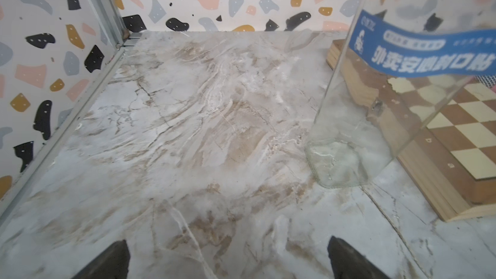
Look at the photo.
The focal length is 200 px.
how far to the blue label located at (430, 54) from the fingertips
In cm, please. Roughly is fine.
around 13 cm
